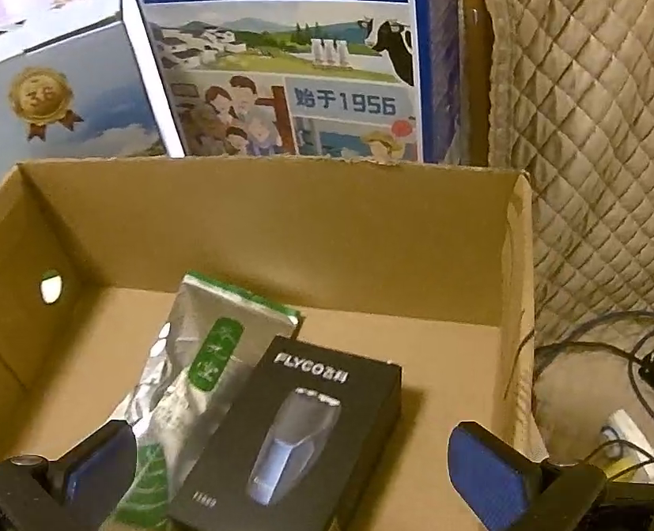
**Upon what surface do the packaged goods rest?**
They rest on the bottom of an open brown cardboard carton.

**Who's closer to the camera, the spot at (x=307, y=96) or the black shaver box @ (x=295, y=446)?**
The black shaver box @ (x=295, y=446).

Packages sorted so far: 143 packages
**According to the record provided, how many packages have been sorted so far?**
143 packages

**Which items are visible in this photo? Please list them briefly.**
Cardboard box, silver and green pouch, black FLYCO box, printed cartons, quilted fabric, cables

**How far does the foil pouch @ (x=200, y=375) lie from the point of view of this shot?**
Approx. 0.331 m.

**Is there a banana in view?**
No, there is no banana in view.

